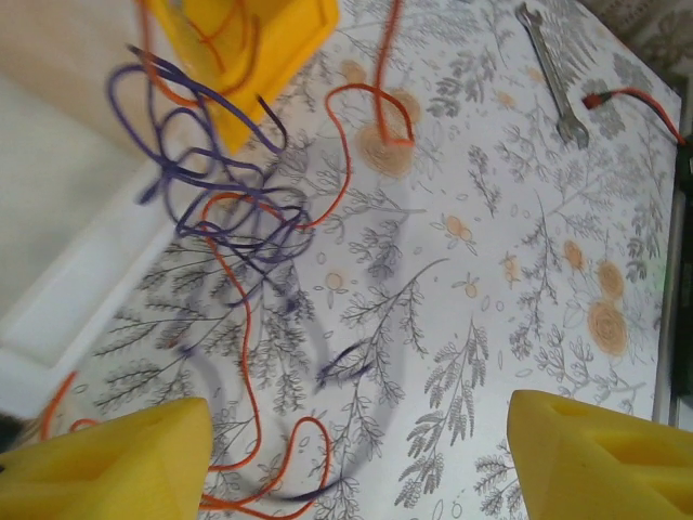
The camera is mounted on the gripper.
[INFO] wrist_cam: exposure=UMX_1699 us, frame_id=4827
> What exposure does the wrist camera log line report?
UMX_1699 us
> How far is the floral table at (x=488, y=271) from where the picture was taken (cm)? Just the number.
26.7
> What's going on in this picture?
A gripper with yellow fingers hovers over a leafy-patterned surface scattered with purple and orange wires, a metal wrench, a yellow container and a white box-like object.
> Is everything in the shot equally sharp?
No, some parts are blurry, such as the white object at the left.
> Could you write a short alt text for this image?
Tangled wires and a wrench lie on a floral-patterned surface, seen between two yellow gripper fingers.
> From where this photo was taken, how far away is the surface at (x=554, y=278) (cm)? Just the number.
29.0
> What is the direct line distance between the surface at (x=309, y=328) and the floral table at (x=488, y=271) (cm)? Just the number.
12.7
